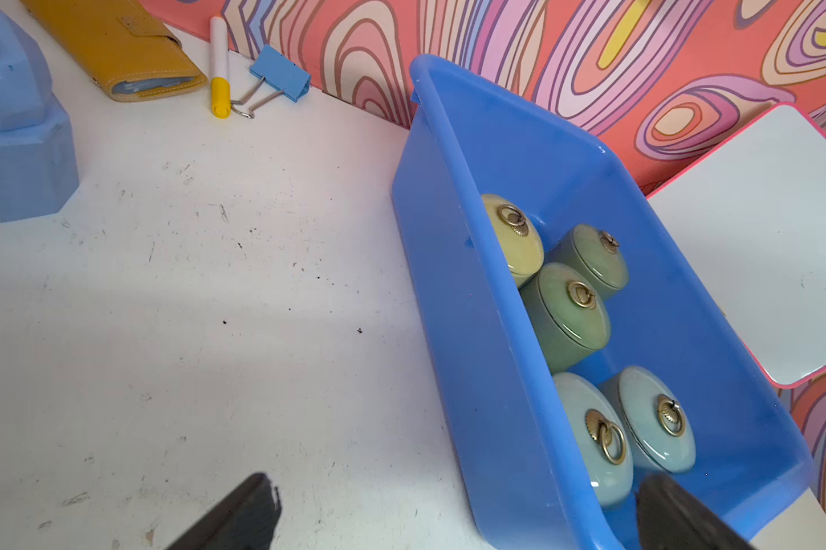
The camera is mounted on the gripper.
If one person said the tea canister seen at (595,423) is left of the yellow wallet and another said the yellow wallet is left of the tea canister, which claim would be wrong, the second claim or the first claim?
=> the first claim
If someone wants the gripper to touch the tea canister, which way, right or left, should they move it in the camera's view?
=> right
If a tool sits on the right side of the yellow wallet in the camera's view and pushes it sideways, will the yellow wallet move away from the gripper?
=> yes
